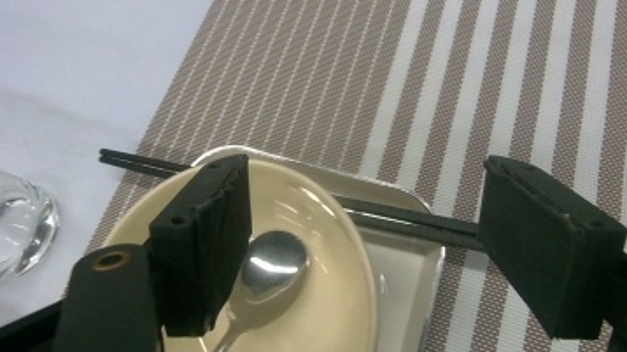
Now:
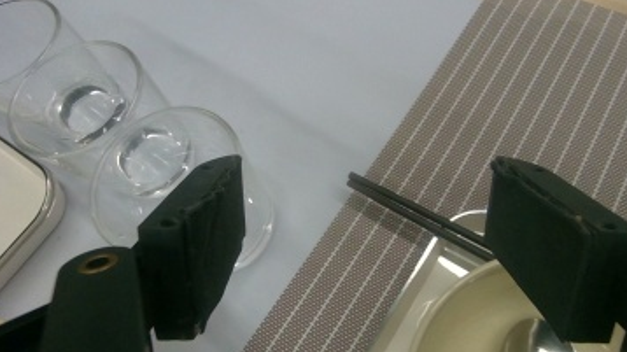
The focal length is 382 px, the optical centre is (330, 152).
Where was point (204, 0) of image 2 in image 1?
out of view
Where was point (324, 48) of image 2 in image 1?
[97, 42]
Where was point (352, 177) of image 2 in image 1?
[105, 153]
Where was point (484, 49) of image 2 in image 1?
[239, 0]
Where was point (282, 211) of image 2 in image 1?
[67, 204]
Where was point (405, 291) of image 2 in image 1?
hidden
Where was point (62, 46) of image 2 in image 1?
out of view
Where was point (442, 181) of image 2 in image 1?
[205, 133]
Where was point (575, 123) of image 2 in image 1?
[320, 44]
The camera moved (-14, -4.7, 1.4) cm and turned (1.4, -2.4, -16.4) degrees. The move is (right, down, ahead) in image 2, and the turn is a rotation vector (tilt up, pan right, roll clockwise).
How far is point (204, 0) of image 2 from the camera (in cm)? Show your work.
Same point in image 1: out of view, so can't triangulate
Depth by eye ≈ 34.0 cm
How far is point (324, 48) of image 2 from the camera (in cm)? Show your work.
Same point in image 1: (97, 42)
Lens distortion: small
With the camera's turn undone = (97, 42) rotated by (-1.4, 2.4, 16.4) degrees = (158, -3)
Disparity in x = 158 − 324 = -166 px
Pixels from centre = 158 − 330 = -172 px
Depth = (focal length × move right − pixels from centre × move ahead) / disparity = (382 × (-14) − (-172) × 1.4) / (-166) = (-5348 − (-240.8)) / (-166) = -5107.2 / (-166) = 30.8 cm
